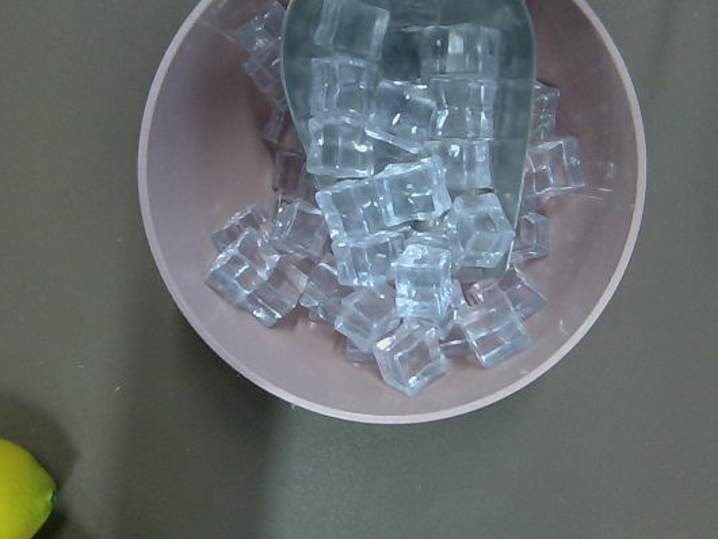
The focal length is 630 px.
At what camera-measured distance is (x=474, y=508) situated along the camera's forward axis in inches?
14.20

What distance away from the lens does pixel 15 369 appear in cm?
35.6

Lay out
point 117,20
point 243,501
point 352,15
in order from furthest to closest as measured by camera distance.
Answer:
1. point 243,501
2. point 117,20
3. point 352,15

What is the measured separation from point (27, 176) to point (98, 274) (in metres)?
0.066

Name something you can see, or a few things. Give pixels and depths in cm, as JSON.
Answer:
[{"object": "ice bowl", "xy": [392, 180], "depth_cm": 24.9}]

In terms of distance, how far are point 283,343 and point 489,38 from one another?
0.160 m

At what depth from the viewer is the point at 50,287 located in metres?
0.352

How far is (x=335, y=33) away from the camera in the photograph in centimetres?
25.0

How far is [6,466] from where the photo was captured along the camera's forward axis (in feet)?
1.062

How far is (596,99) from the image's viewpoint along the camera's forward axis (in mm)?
265

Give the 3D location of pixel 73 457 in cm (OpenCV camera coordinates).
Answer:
(-16.2, 10.6, 36.1)

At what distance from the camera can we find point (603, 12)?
332 mm

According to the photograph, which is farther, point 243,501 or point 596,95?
point 243,501

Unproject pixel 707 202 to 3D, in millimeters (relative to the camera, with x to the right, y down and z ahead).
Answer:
(192, -37, 341)

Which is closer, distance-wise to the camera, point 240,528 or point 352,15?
point 352,15

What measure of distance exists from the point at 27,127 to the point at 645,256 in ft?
1.142

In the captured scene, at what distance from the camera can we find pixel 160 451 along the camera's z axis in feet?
1.180

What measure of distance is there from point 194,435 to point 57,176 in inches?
6.42
